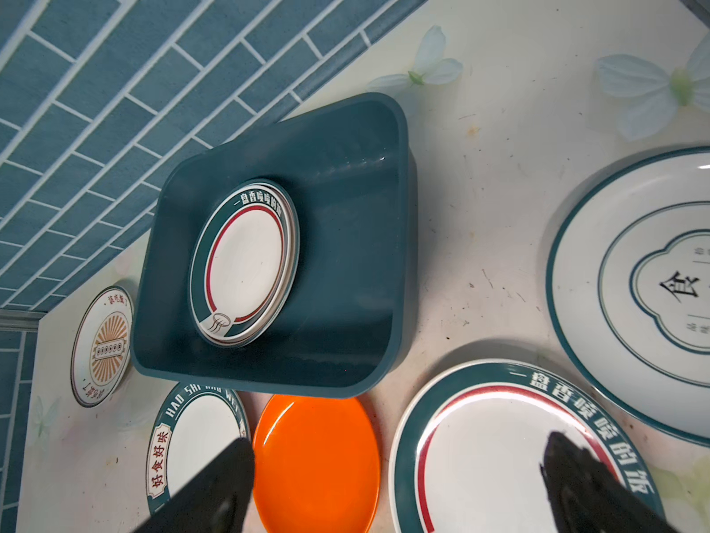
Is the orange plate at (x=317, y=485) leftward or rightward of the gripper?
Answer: left
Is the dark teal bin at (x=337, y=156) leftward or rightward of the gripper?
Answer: left
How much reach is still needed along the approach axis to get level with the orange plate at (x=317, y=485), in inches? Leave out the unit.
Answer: 4.5
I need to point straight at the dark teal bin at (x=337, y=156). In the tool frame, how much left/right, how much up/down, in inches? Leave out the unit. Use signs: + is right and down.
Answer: [-2.3, -2.0]
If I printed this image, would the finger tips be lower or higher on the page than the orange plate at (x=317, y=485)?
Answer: higher
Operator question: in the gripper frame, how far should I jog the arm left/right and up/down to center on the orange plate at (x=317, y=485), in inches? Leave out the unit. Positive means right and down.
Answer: [-2.9, 8.3]
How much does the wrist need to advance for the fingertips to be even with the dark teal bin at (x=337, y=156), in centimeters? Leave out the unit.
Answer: 30.5
